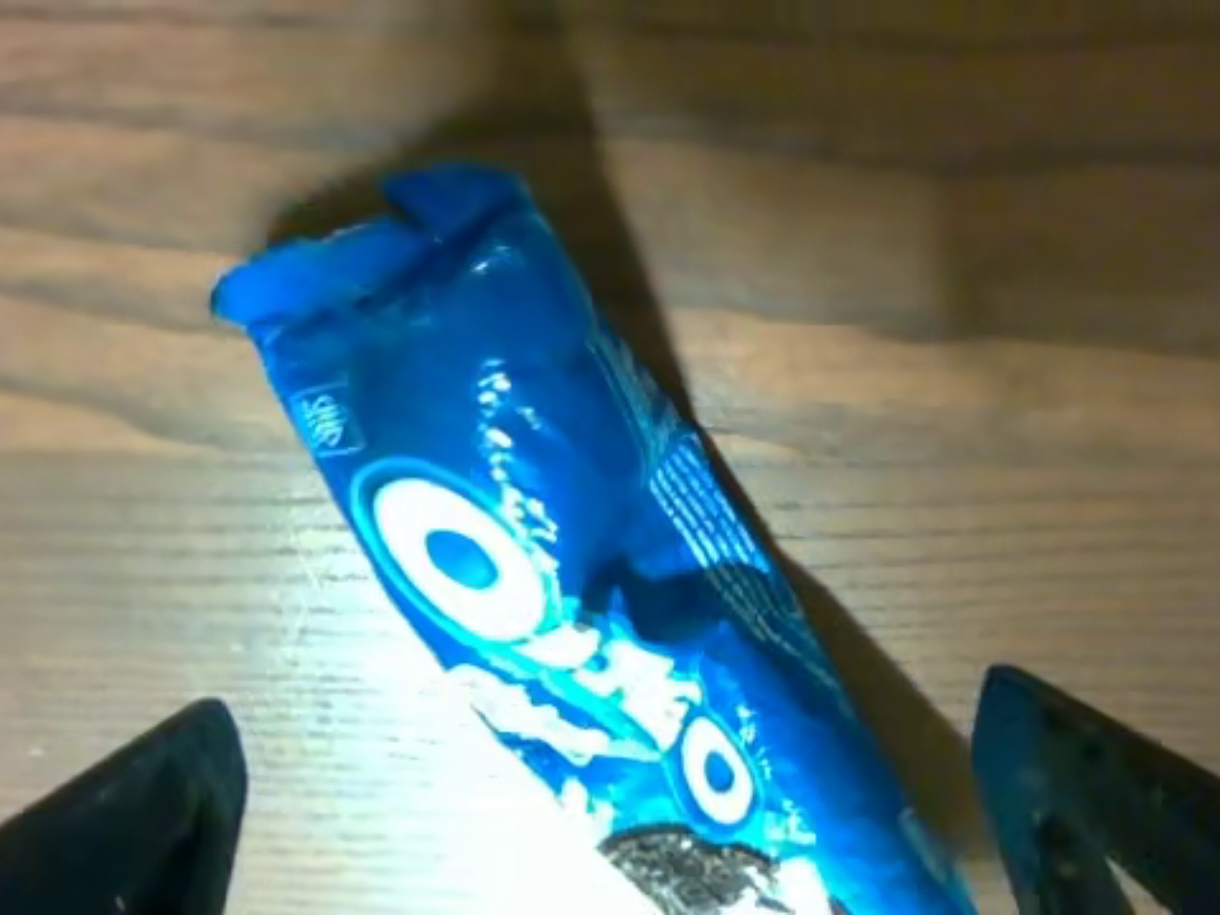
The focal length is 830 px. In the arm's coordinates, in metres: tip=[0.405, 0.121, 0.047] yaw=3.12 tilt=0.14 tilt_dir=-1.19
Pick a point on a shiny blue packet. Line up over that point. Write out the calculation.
Shiny blue packet: at (588, 588)
Where the gripper would land: (593, 658)
Gap right in the image ≈ -0.001 m
Gap up in the image ≈ 0.011 m
Image right, in the arm's axes = (cos(yaw), sin(yaw)) = (cos(3.12), sin(3.12)) = (-1.000, 0.022)
Image up, in the arm's axes = (-sin(yaw), cos(yaw)) = (-0.022, -1.000)
Move = gap right * image right + gap up * image up = -0.001 * (-1.000, 0.022) + 0.011 * (-0.022, -1.000) = (0.001, -0.011) m
New position = tip + move = (0.405, 0.121) + (0.001, -0.011) = (0.406, 0.110) m
Length of the move = sqrt(0.001^2 + (-0.011)^2) = 0.011 m
Lined up already (within 0.02 m)? 0.011 < 0.02, so yes
